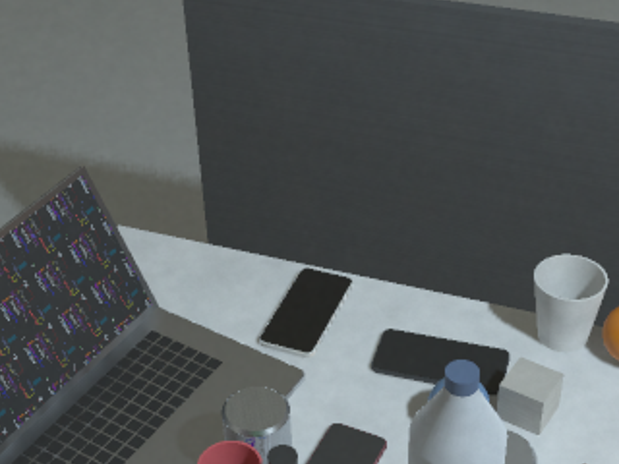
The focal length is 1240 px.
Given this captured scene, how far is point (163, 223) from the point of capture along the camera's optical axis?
2955 millimetres

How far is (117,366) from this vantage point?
1526 millimetres

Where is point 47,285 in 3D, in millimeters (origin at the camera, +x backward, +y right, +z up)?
(-1481, -315, -64)

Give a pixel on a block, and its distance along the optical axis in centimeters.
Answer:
(529, 395), 141.4 centimeters

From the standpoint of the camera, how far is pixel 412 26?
1.757 metres

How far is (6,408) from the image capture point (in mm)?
1427

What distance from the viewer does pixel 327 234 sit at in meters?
2.045

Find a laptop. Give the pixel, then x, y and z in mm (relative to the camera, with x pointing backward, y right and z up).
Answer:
[72, 377], at (-1501, -289, -178)

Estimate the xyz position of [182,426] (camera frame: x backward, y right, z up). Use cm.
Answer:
(-144.5, -14.8, -22.8)

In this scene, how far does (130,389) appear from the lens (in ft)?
4.897

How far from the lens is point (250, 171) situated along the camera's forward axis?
2.020 m

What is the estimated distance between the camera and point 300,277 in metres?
1.655
